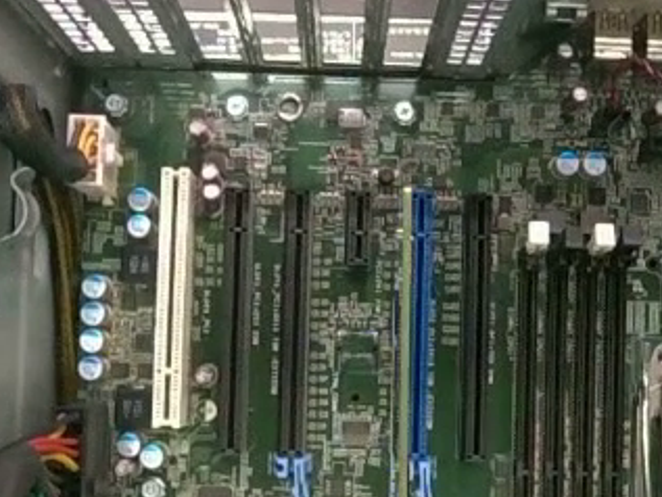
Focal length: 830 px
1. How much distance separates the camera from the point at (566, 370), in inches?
about 11.1in
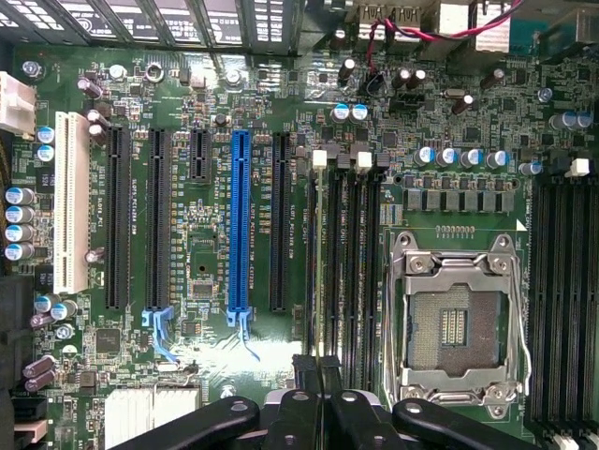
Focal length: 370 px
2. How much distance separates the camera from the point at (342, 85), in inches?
about 7.7in
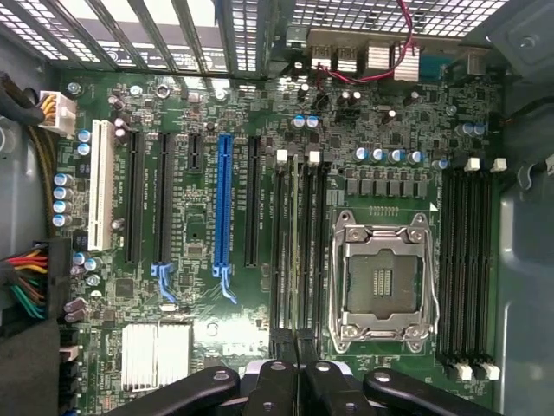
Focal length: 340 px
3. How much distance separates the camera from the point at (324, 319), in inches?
about 9.7in
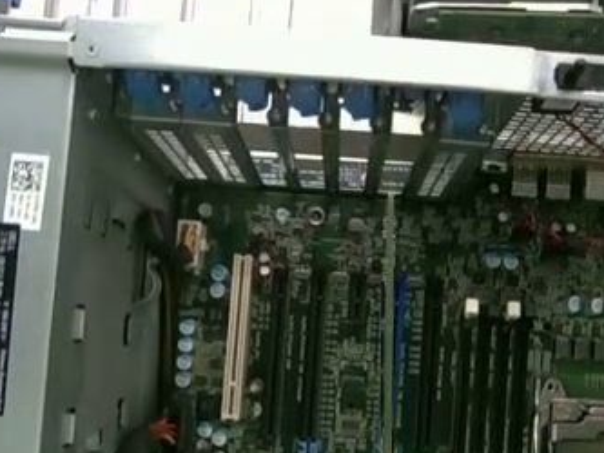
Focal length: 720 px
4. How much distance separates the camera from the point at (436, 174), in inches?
about 13.2in
